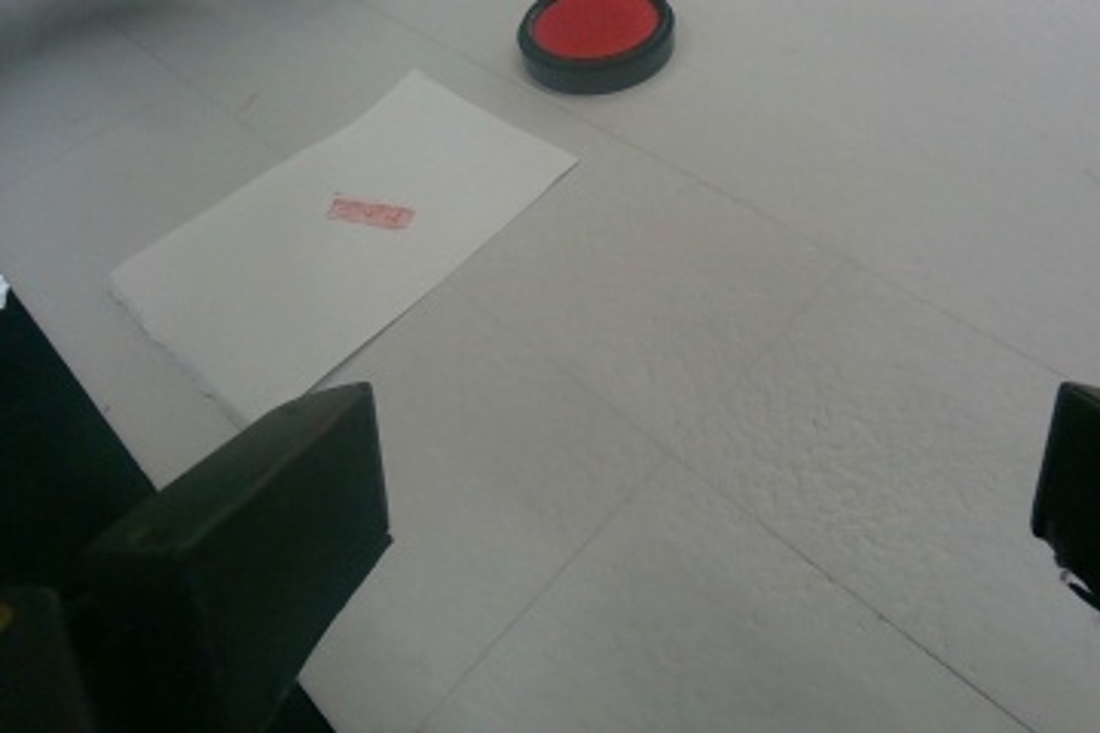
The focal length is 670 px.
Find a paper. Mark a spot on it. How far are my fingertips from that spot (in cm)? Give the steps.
Where the fingertips would meet: at (699, 404), depth ~ 11.2 cm
Paper: at (264, 291), depth ~ 23.7 cm
Forward = object depth - fingertip depth = 23.7 - 11.2 = 12.5 cm
Right of the fingertips ~ -14.6 cm
Down from the fingertips ~ -3.3 cm
Total distance = sqrt(forward**2 + right**2 + down**2) = sqrt(12.5**2 + (-14.6)**2 + (-3.3)**2) = 19.5 cm
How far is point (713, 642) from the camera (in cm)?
16.4
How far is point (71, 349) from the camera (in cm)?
23.1
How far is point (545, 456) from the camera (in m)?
0.194
